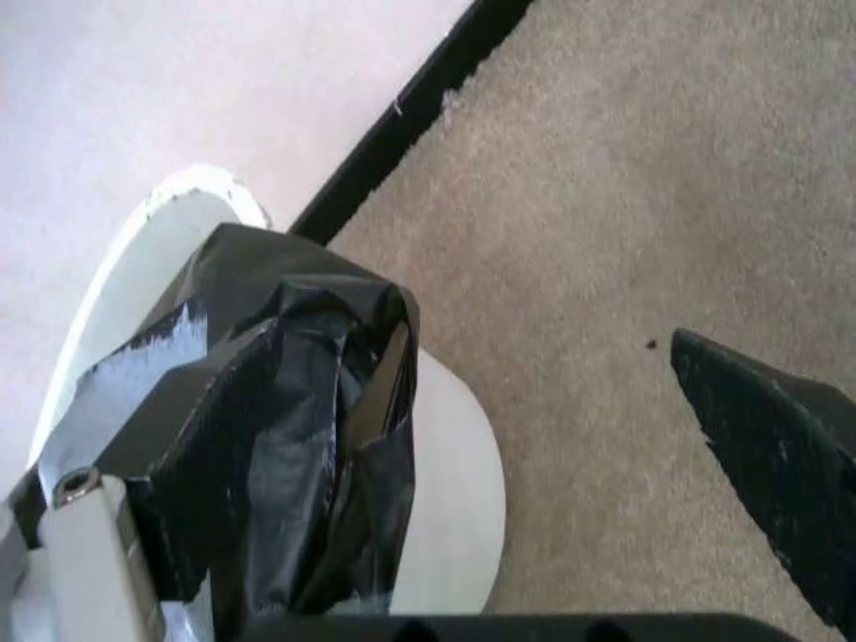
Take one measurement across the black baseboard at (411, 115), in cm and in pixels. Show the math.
Physical span ≈ 4.8 cm
Endpoints: (393, 100), (427, 128)
Span in the image = √((427 - 393)² + (128 - 100)²) = 44 px
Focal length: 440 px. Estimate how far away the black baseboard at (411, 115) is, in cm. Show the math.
Depth = focal length × physical span / span in the image = 440 × 4.8 / 44 = 48.0 cm
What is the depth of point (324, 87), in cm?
45.5
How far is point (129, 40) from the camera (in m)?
0.369
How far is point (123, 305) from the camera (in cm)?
29.7
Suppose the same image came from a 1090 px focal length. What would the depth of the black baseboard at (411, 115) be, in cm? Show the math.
Depth = focal length × physical span / span in the image = 1090 × 4.8 / 44 = 118.9 cm
